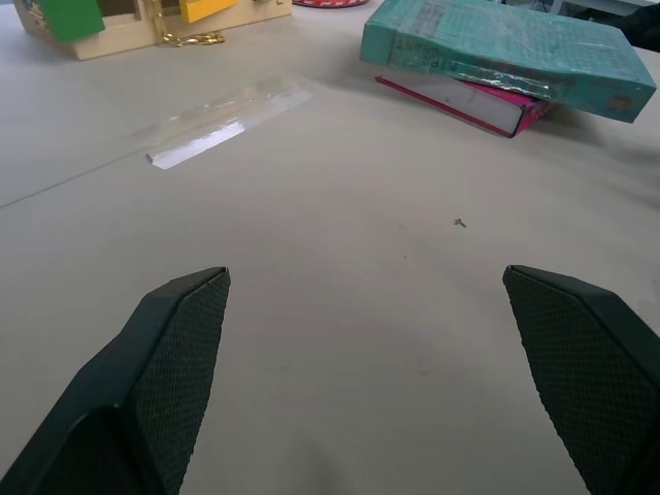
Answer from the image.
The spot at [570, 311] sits 76 millimeters from the camera.
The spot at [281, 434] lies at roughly 146 millimeters from the camera.
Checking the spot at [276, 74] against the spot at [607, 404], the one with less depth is the spot at [607, 404].
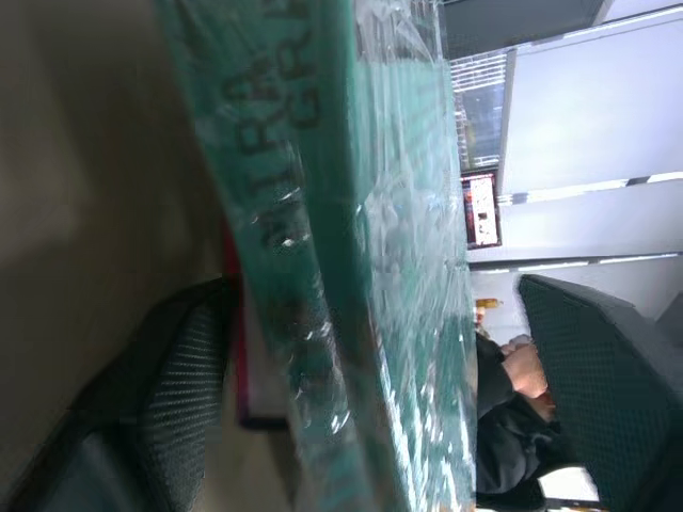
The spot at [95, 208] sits 82 millimeters from the camera.
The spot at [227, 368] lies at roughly 93 millimeters from the camera.
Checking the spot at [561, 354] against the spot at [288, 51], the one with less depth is the spot at [288, 51].
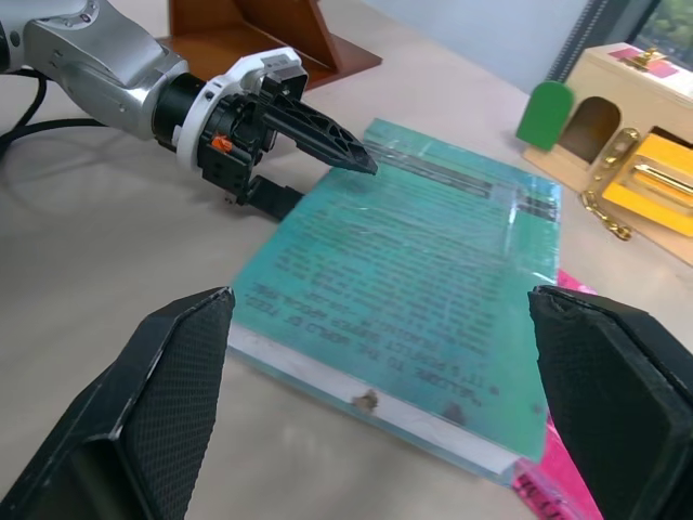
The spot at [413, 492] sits 208 millimeters from the camera.
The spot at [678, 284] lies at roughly 384 millimeters from the camera.
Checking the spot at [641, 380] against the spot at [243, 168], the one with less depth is the spot at [641, 380].
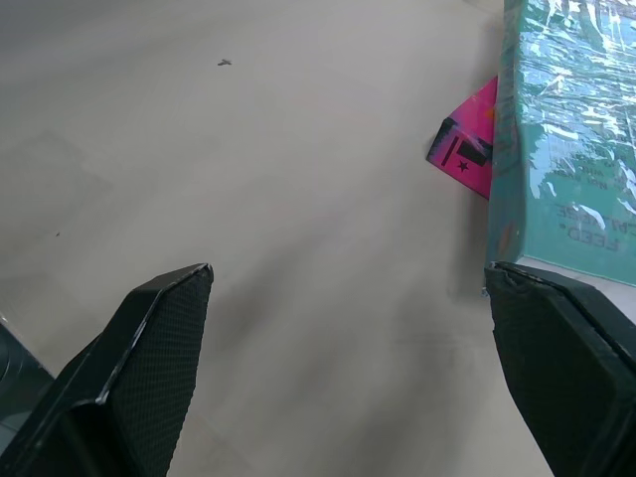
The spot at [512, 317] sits 86 millimeters from the camera.
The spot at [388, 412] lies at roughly 123 millimeters from the camera.
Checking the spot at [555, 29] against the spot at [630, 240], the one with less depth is the spot at [630, 240].
